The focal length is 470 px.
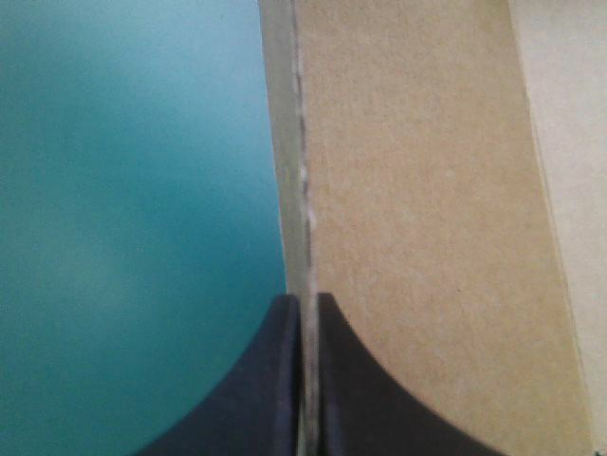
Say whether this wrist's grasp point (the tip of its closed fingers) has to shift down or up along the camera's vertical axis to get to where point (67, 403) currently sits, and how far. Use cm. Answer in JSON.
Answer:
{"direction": "down", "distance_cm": 9.2}

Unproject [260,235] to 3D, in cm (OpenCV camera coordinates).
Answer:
(-2.5, 1.9, 29.4)

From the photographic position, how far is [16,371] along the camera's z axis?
0.994ft

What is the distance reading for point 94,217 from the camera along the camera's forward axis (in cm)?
30.8

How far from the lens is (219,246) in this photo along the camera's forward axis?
0.297 m

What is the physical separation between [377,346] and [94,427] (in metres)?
0.213

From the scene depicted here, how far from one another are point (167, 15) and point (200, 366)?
230 mm

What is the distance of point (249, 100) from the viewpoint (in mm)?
303

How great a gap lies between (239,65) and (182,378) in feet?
0.661

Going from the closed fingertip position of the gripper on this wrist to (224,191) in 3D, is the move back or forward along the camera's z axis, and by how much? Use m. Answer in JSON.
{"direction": "forward", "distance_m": 0.178}

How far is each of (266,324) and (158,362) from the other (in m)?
0.220

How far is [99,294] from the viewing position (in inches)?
11.87

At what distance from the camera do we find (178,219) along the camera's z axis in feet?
0.995

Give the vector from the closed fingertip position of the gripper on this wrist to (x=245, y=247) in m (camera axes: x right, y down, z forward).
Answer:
(-0.036, -0.005, 0.174)

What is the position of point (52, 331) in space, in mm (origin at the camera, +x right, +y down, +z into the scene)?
(-158, 81, 303)

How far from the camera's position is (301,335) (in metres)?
0.105

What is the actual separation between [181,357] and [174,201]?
98mm

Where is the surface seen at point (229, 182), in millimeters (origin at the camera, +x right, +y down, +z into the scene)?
(-45, -14, 298)

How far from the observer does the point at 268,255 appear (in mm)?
291

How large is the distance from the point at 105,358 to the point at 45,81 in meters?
0.190

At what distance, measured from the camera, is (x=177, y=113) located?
30.7 centimetres

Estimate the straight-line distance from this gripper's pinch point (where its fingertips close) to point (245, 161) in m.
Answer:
0.191
